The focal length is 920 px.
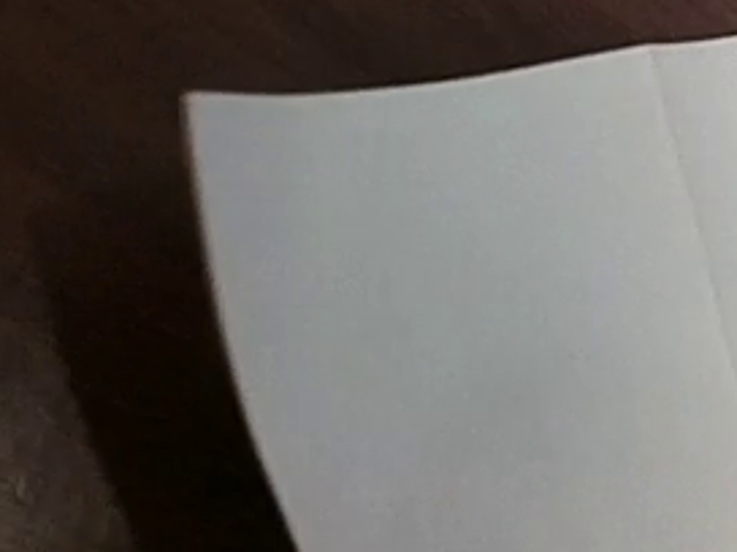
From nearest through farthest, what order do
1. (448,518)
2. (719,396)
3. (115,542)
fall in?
(115,542) → (448,518) → (719,396)

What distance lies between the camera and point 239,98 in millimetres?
113

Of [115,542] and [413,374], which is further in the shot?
[413,374]

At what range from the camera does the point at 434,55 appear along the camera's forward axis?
0.13 m

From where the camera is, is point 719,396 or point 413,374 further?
point 719,396

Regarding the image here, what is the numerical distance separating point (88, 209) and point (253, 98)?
0.087 feet

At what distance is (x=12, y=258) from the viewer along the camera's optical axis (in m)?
0.10

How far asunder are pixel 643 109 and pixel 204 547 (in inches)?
4.10

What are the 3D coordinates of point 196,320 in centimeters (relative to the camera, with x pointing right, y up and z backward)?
(-2.0, -0.5, -10.5)

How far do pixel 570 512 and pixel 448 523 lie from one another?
0.070 ft

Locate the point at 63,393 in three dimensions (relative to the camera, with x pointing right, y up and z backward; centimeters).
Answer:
(-3.3, -1.2, -9.5)

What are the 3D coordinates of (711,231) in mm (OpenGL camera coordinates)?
(61, 8, -156)

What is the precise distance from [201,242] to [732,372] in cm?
9.6

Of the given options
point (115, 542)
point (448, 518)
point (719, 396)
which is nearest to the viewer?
point (115, 542)

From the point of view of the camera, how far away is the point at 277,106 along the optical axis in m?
0.12

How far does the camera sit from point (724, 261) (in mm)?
156

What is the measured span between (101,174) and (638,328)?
0.278 feet

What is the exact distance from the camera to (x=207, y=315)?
0.345 ft

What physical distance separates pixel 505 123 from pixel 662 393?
5.0cm

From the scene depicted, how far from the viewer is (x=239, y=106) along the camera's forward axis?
113 mm

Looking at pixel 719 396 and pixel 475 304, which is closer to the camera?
pixel 475 304

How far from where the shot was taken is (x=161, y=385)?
0.330 ft

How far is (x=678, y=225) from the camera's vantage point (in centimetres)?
15.1
